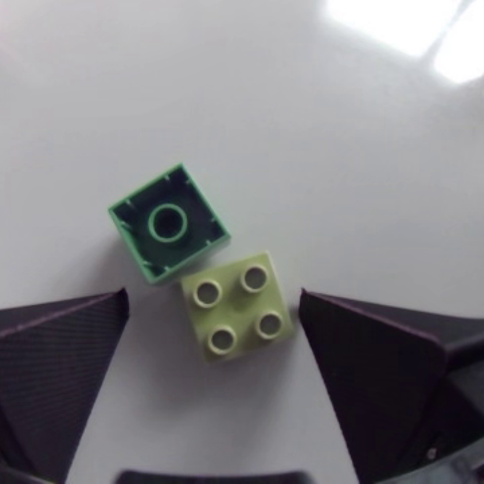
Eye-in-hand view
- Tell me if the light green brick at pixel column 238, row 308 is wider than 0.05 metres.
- no
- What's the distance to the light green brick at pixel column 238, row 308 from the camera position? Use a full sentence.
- From the lens, the light green brick at pixel column 238, row 308 is about 0.096 metres away.
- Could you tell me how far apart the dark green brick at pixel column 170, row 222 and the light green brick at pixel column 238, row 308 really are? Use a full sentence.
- Measured in 3D, the distance from the dark green brick at pixel column 170, row 222 to the light green brick at pixel column 238, row 308 is 0.039 metres.
